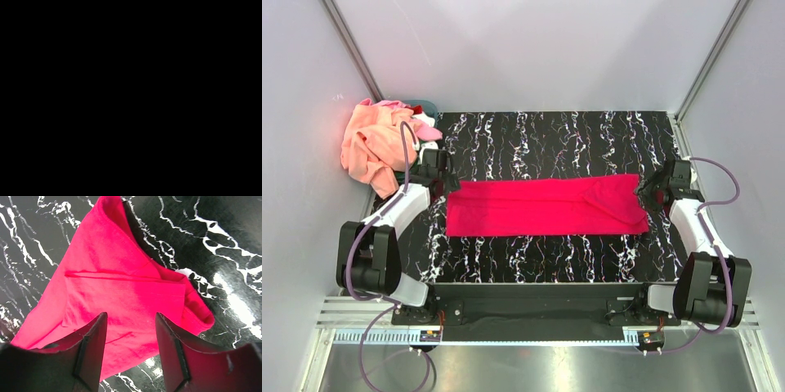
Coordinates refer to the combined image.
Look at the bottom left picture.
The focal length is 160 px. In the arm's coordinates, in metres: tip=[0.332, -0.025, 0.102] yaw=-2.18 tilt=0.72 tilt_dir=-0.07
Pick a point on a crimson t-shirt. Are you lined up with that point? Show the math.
Crimson t-shirt: pixel (123, 277)
Going straight down, the gripper lands at: (153, 297)
Error right in the picture ≈ -0.045 m
Error up in the picture ≈ 0.022 m
Picture right, in the arm's axes = (cos(yaw), sin(yaw)) = (cos(-2.18), sin(-2.18)) = (-0.572, -0.820)
Picture up, in the arm's axes = (-sin(yaw), cos(yaw)) = (0.820, -0.572)
Move = error right × picture right + error up × picture up = -0.045 × (-0.572, -0.820) + 0.022 × (0.820, -0.572) = (0.044, 0.024) m
Target = tip + move = (0.332, -0.025) + (0.044, 0.024) = (0.376, -0.001) m
Length of the move = √(0.044² + 0.024²) = 0.050 m
Lined up (within 0.02 m)? 0.050 ≥ 0.02, so no
